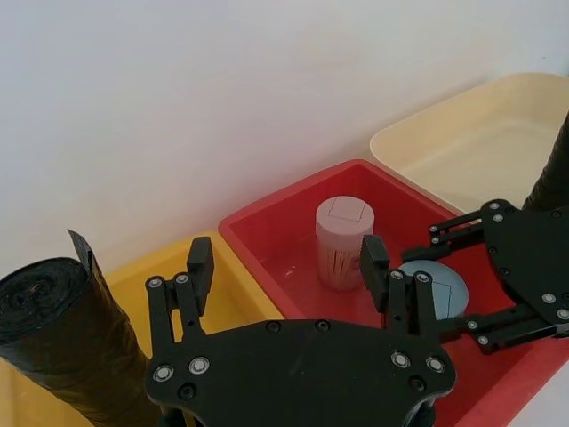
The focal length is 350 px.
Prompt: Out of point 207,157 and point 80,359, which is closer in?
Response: Point 80,359

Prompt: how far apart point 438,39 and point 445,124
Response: 4.4 inches

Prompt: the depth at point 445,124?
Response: 19.0 inches

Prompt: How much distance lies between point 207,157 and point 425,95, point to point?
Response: 12.4 inches

